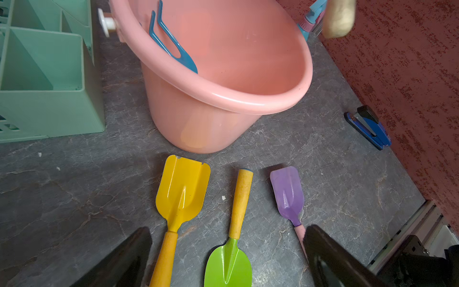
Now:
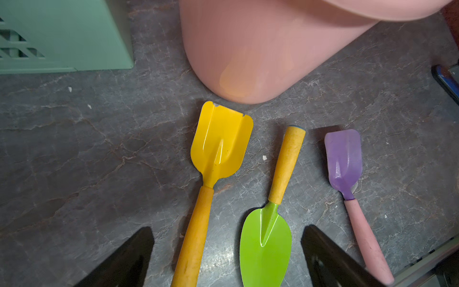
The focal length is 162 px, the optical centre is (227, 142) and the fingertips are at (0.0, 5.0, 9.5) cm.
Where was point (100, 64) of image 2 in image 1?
[72, 130]
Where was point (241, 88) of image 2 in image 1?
[199, 141]
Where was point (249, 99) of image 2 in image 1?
[207, 149]
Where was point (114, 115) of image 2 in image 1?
[82, 174]
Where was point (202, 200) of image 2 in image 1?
[166, 245]
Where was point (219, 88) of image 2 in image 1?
[181, 142]
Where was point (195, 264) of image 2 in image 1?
out of view
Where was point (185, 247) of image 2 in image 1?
out of view
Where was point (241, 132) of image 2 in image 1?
[200, 178]
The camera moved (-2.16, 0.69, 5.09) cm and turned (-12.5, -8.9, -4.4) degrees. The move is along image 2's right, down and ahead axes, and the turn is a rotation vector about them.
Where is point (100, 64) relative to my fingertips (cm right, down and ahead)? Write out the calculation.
Same point in image 1: (72, 130)
Lens distortion: small, but non-square pixels can throw off triangulation
Depth ~ 19.5 cm
Right of the camera ~ -15.4 cm
Down from the camera ~ -8.9 cm
Offset = (right, down, depth) - fingertips = (-15.4, -8.9, 19.5) - (0.0, 5.0, 9.5) = (-15.4, -13.9, 10.0) cm
Between the fingers? no
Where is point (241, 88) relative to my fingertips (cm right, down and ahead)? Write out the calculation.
Same point in image 1: (199, 141)
Lens distortion: small, but non-square pixels can throw off triangulation
Depth ~ 19.2 cm
Right of the camera ~ 1.6 cm
Down from the camera ~ -6.0 cm
Offset = (right, down, depth) - fingertips = (1.6, -6.0, 19.2) - (0.0, 5.0, 9.5) = (1.6, -11.0, 9.7) cm
Between the fingers? no
